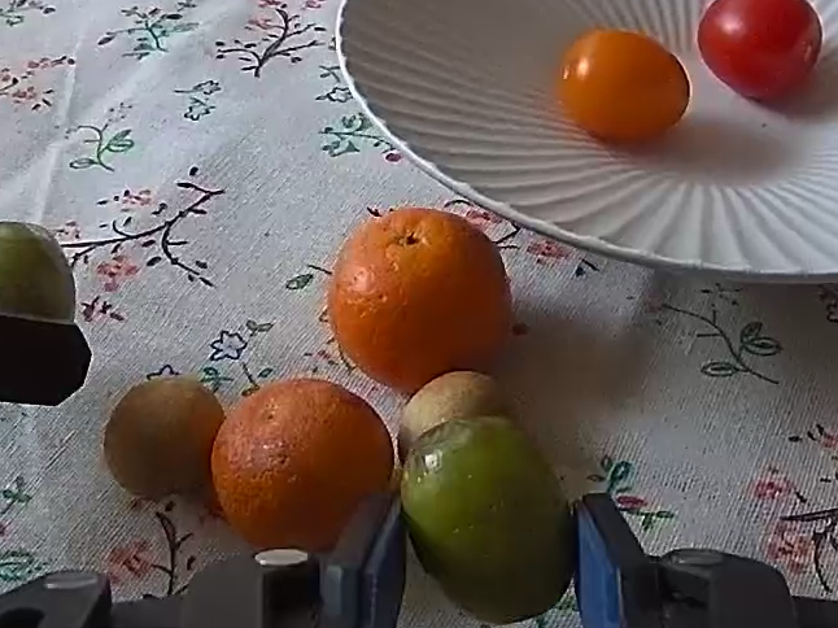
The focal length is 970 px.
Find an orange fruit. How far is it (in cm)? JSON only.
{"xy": [418, 292], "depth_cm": 20.1}
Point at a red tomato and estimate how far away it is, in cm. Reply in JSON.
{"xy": [756, 34], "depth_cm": 27.3}
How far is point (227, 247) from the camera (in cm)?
25.6
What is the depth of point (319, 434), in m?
0.181
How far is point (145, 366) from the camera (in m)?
0.229
